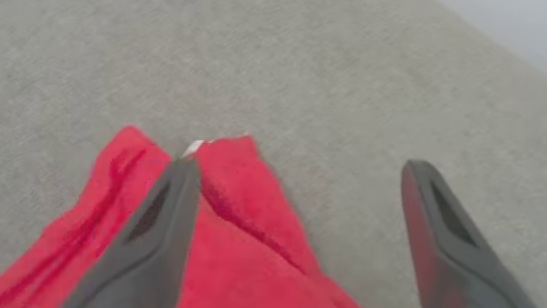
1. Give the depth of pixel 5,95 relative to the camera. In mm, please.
344 mm or so.
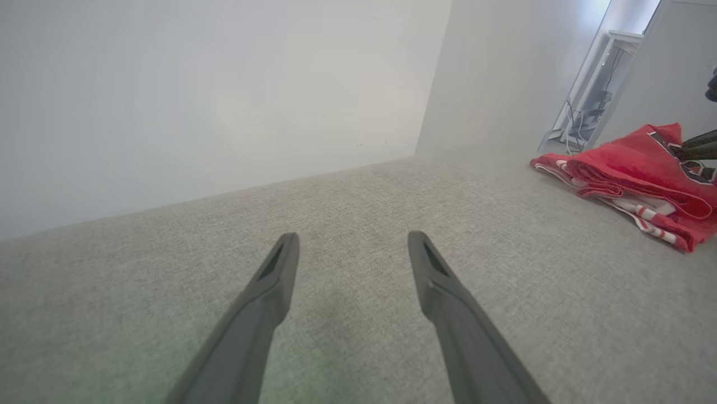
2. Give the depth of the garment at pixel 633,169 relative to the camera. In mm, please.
292 mm or so.
